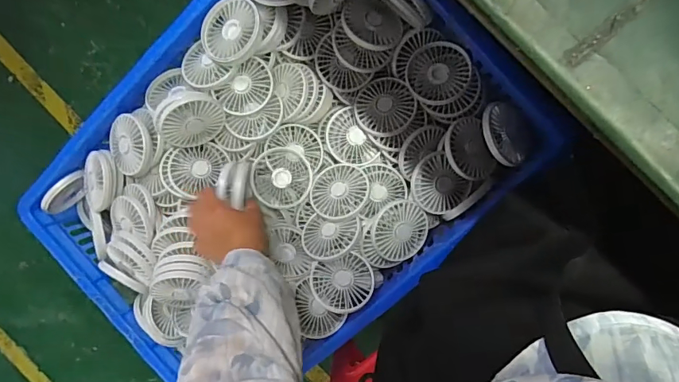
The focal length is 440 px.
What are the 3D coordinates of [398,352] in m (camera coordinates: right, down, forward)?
(0.049, 0.135, 0.371)

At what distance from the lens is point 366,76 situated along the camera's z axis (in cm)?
62.4

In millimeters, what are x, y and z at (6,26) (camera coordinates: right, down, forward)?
(-790, -390, 1054)

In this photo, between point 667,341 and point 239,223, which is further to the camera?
point 239,223

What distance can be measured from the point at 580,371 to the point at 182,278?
0.515 metres

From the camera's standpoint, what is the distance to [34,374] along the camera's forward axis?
118.5 centimetres

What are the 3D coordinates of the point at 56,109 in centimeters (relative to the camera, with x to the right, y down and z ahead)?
(-68.2, -19.6, 106.8)

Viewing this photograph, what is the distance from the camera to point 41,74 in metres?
1.059

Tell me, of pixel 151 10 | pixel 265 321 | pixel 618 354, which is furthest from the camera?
pixel 151 10

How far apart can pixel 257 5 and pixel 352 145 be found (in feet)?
0.741

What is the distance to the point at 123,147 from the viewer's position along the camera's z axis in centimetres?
64.0

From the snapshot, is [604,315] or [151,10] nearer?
[604,315]

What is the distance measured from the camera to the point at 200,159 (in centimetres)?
64.0

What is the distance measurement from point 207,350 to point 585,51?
0.344 metres

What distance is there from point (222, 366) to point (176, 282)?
0.312 meters

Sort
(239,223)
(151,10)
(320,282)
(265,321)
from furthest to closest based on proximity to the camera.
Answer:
(151,10), (320,282), (239,223), (265,321)

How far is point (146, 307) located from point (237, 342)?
337 millimetres

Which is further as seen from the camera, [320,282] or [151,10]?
[151,10]

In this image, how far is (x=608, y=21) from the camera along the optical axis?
21.3cm

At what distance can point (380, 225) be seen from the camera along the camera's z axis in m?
0.605

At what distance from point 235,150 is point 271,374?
1.228ft

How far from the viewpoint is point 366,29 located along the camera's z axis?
58.7 cm

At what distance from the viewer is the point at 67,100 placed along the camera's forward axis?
1060 millimetres
